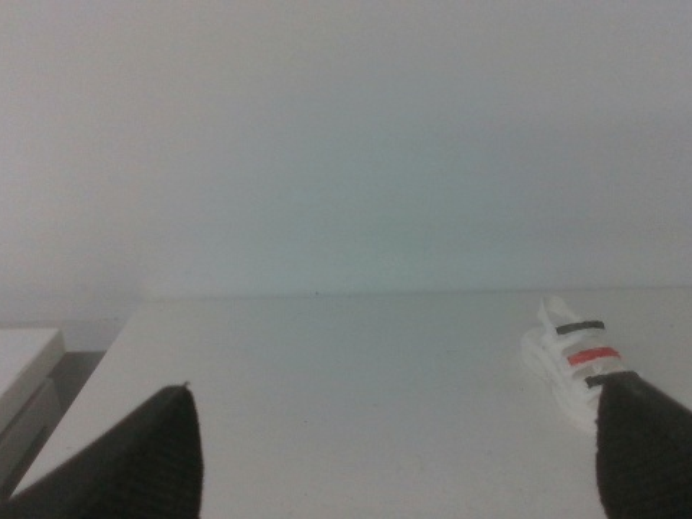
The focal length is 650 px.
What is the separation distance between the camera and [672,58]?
22.40 inches

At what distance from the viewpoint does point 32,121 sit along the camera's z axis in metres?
0.602

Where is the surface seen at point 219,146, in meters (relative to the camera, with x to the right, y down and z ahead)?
(-0.115, -0.104, 0.608)

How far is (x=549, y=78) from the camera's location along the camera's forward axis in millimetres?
579

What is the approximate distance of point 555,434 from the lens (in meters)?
0.435

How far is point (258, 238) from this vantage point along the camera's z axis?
643mm

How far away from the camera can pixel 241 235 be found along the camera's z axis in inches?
25.28

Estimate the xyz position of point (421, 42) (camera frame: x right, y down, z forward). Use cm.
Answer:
(6.6, -19.0, 56.9)

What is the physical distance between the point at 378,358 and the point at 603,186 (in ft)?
0.919

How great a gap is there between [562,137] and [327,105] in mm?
220

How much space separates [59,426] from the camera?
475mm

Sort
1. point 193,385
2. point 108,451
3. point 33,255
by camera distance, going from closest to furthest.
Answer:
point 108,451
point 193,385
point 33,255

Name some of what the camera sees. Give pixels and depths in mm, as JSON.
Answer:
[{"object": "shoe", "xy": [573, 369], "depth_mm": 455}]

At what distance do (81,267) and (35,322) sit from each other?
0.267 ft

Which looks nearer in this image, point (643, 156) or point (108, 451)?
point (108, 451)

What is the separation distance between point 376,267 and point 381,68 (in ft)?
0.631

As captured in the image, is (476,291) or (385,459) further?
(476,291)

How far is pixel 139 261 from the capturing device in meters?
0.655
